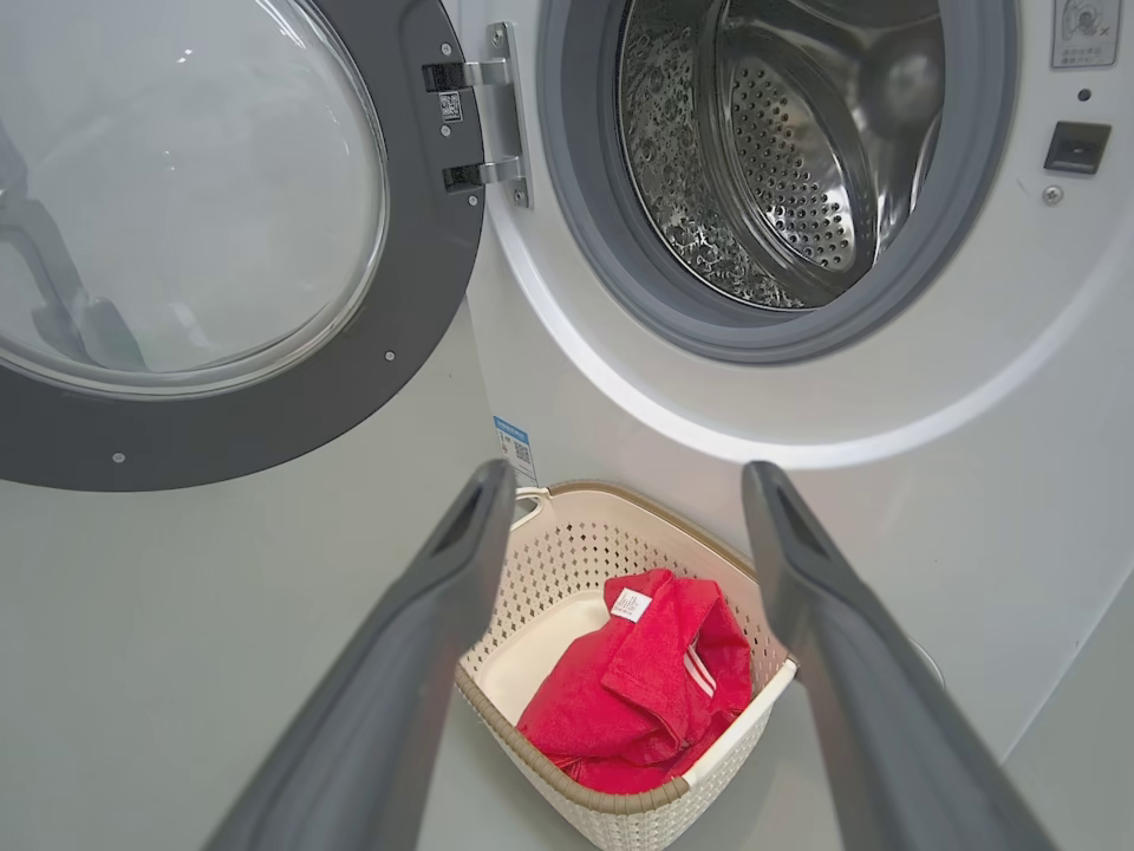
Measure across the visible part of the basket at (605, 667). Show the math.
Actual size ≈ 23.9 cm
Edges: (533, 783), (694, 526)
Size in the image = sqrt((694 - 533)^2 + (783 - 526)^2) = 303 px
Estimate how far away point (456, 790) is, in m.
0.482
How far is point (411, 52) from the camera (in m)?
0.399
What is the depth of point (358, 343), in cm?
44.6
